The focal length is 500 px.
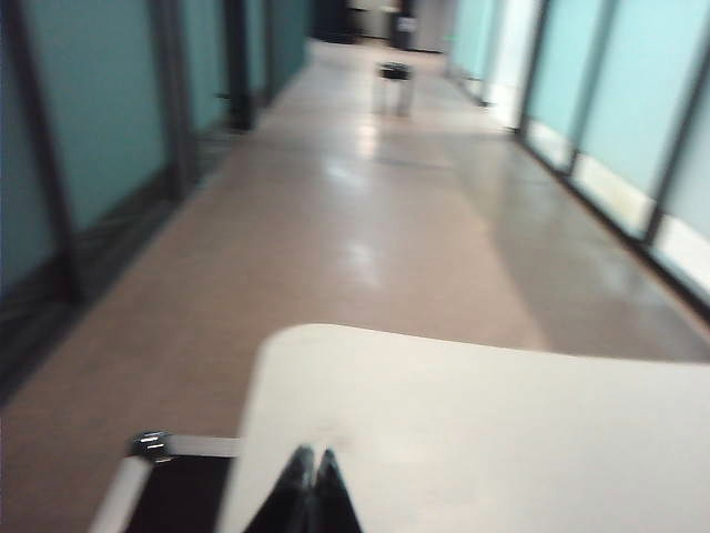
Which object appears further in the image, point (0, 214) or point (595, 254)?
point (595, 254)

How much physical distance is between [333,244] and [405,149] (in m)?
1.933

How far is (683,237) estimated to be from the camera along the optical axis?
2.356 metres

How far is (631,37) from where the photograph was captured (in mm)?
2852

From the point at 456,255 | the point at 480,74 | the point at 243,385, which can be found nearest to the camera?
the point at 243,385

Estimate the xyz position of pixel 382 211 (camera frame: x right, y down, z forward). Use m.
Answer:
(0.101, -0.320, 2.834)

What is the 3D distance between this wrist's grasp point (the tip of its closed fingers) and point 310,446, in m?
0.226

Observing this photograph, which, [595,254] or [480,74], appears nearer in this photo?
[595,254]

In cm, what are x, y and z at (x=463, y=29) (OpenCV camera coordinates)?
(135.4, -327.1, 693.6)

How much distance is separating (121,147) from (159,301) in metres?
0.644

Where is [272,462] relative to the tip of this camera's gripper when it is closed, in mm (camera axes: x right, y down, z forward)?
(-45, 76, 203)

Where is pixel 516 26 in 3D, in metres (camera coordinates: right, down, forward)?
(1.533, -2.441, 5.108)

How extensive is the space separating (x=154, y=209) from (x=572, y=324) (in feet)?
6.216

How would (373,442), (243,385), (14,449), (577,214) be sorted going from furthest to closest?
1. (577,214)
2. (243,385)
3. (14,449)
4. (373,442)

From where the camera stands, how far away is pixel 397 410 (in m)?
0.344

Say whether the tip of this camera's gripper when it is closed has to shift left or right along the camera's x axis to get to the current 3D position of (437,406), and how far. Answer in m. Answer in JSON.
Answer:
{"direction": "right", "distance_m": 0.060}

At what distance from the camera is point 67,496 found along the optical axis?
3.700 ft

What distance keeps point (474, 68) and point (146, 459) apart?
21.464ft

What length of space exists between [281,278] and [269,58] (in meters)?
3.479

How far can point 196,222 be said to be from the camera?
2.511 metres

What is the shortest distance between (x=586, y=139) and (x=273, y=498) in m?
3.698

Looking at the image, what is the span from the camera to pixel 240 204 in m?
2.754

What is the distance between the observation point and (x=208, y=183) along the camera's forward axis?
9.916 feet

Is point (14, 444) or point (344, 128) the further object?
point (344, 128)

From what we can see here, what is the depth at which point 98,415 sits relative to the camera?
134.6 cm

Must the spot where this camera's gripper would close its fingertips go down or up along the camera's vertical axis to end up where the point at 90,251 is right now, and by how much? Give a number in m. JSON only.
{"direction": "up", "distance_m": 0.098}

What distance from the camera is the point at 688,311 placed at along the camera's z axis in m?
2.104
